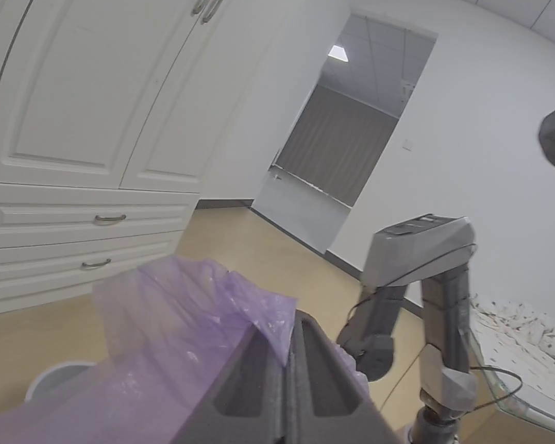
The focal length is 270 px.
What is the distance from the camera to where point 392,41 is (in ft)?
10.495

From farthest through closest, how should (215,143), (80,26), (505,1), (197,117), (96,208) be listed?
1. (505,1)
2. (215,143)
3. (197,117)
4. (96,208)
5. (80,26)

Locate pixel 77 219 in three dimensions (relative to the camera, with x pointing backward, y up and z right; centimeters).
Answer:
(-66.2, -1.2, -57.0)

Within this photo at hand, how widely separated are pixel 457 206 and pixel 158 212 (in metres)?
2.239

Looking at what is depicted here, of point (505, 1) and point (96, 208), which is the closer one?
point (96, 208)

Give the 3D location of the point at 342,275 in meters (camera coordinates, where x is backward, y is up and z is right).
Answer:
(-2.392, -0.491, 0.581)

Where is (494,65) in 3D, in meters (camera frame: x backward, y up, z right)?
(-1.669, 1.316, 1.952)

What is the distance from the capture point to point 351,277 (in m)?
2.422

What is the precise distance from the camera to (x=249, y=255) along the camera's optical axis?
1879mm

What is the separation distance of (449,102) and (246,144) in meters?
1.840

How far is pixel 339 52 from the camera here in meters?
4.321

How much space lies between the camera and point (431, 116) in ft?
6.607

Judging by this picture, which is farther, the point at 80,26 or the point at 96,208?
the point at 96,208

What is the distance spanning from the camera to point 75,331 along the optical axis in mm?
711

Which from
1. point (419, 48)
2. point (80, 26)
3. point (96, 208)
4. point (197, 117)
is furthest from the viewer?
point (419, 48)

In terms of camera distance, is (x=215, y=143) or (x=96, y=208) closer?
(x=96, y=208)

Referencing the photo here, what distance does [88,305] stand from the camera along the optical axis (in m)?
0.825

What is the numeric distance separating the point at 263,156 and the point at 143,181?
6.025 feet

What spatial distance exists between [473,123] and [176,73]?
2.354m

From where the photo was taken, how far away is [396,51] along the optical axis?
3.418 m

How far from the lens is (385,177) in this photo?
2272 millimetres

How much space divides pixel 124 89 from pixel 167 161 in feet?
1.006

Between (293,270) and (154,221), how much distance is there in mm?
1255
